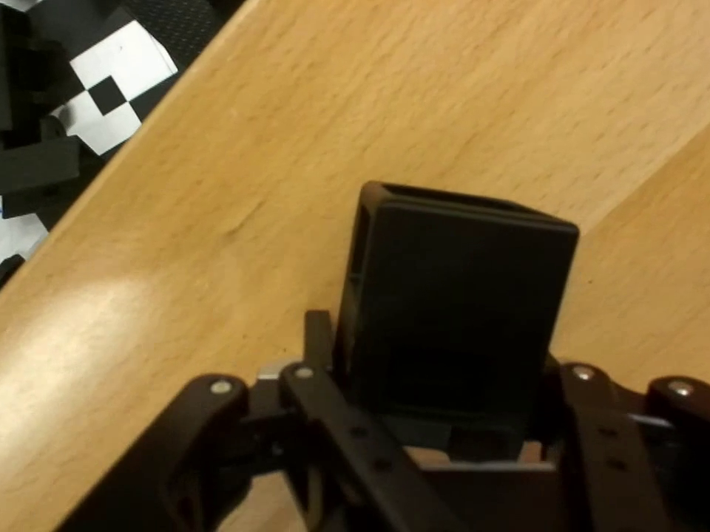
distance camera to the spot at pixel (x=405, y=295) ... 0.123 metres
distance from the light-brown wooden tabletop located at (x=249, y=251) to the spot at pixel (x=194, y=72) ... 0.053 metres
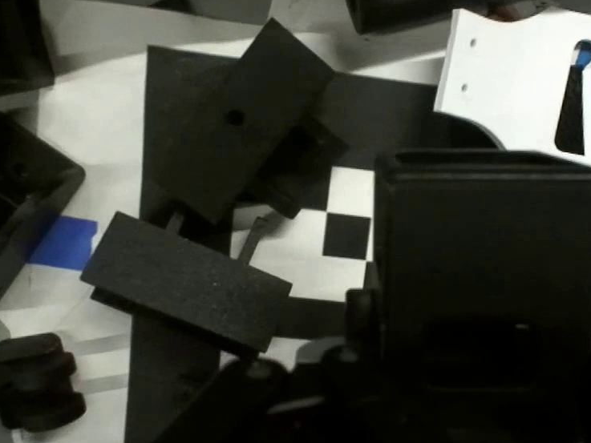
distance camera to the spot at pixel (x=5, y=356) ... 0.271 metres
distance from the white plate located at (x=512, y=96) to the spot at pixel (x=508, y=42) ... 0.023 metres
